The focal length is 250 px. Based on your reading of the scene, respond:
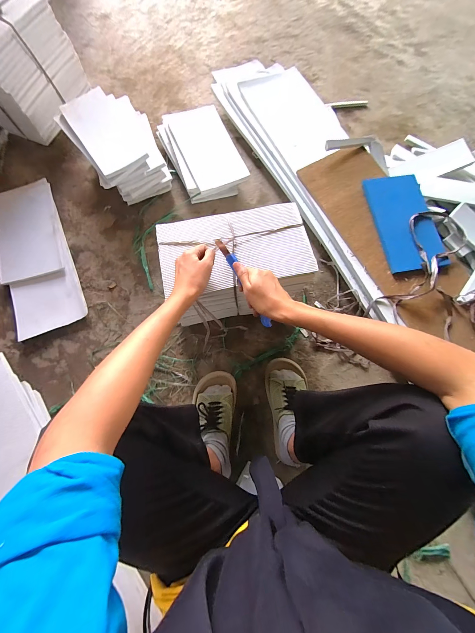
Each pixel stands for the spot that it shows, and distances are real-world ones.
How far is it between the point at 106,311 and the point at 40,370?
8.37 inches

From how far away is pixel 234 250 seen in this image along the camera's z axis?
46.2 centimetres

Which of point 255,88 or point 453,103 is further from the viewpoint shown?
point 453,103

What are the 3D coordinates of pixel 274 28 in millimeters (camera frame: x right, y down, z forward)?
(150, -1163, 991)

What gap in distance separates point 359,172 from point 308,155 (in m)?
0.153

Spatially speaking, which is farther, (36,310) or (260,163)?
(260,163)

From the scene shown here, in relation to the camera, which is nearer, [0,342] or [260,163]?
[0,342]

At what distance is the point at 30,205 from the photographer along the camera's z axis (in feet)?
2.288

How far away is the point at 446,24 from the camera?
105.9cm

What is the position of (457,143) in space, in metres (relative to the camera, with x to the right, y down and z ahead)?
(0.626, -0.493, 0.698)

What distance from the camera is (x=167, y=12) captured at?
1.010 metres

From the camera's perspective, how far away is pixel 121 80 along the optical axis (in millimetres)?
893

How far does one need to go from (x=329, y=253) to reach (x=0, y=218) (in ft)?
3.078

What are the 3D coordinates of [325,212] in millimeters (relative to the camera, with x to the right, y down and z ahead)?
(246, -290, 686)

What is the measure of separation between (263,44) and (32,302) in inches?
49.92

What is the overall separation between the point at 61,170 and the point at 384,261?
99.8cm

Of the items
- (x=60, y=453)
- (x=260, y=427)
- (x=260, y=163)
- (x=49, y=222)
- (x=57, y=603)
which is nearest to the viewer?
(x=57, y=603)

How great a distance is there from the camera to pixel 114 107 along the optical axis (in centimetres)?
72.3

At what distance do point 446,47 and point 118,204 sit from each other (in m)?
1.479

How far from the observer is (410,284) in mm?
626

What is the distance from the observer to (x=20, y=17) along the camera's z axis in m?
0.648

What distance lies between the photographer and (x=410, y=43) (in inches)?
40.00

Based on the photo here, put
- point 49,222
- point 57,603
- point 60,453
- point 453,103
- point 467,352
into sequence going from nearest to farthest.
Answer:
point 57,603
point 60,453
point 467,352
point 49,222
point 453,103
